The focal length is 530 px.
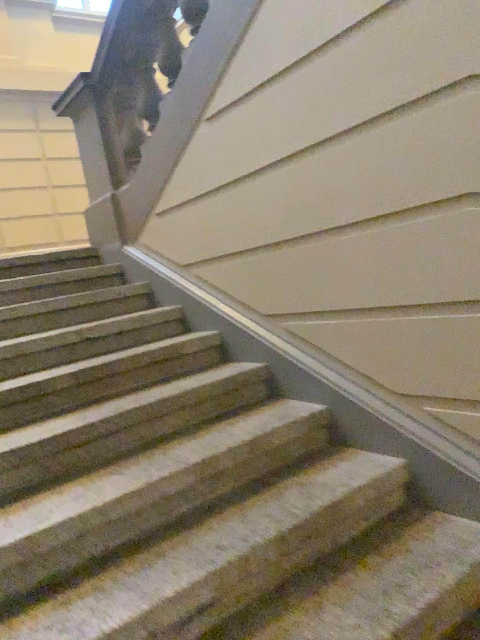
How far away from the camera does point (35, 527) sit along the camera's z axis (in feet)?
4.72

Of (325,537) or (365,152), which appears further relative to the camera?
(365,152)

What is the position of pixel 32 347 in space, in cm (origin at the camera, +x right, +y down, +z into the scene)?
(-93, 16, 241)

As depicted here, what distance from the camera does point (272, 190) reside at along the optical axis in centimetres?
217

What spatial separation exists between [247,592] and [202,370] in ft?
3.77

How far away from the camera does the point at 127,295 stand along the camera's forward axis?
3004mm

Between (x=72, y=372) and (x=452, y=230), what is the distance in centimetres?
153

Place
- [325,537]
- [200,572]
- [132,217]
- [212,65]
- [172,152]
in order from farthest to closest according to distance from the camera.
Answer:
[132,217]
[172,152]
[212,65]
[325,537]
[200,572]

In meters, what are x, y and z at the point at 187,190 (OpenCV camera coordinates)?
(-0.26, -0.62, 2.70)

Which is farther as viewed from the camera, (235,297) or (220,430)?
(235,297)

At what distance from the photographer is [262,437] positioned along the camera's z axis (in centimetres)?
183

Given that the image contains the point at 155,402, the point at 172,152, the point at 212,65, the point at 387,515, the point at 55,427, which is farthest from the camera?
the point at 172,152

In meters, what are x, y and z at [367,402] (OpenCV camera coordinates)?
(0.46, 0.32, 1.90)

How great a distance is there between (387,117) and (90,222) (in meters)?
2.43

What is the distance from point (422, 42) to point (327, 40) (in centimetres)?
38

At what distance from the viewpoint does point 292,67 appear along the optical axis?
194 centimetres

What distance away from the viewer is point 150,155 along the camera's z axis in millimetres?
2967

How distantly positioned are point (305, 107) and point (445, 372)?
1047 millimetres

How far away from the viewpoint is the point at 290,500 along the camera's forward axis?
5.47ft

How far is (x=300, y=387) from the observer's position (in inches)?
85.7

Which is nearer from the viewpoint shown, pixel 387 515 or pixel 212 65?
pixel 387 515

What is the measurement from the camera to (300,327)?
7.16 feet

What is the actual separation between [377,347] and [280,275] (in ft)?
1.80
